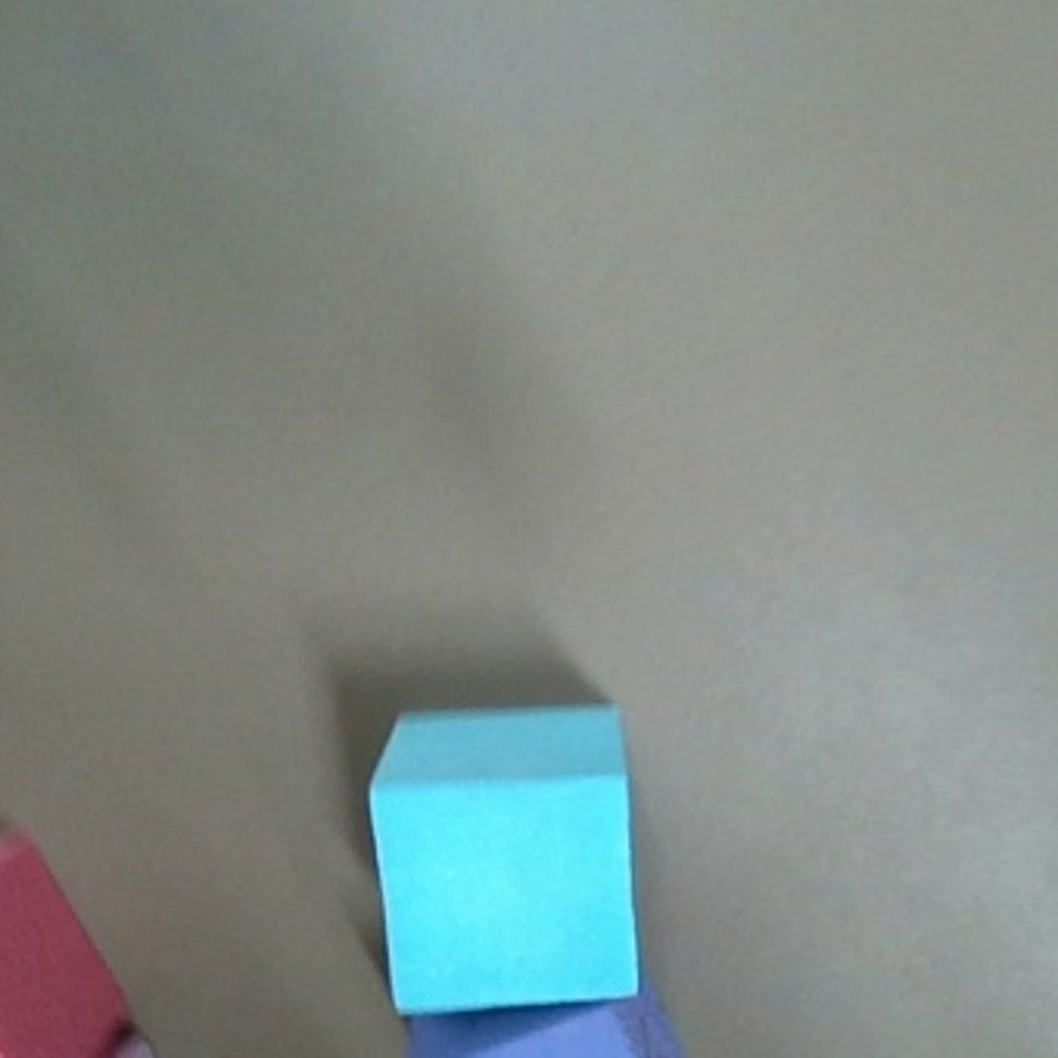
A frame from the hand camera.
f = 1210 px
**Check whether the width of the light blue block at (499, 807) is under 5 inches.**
Yes.

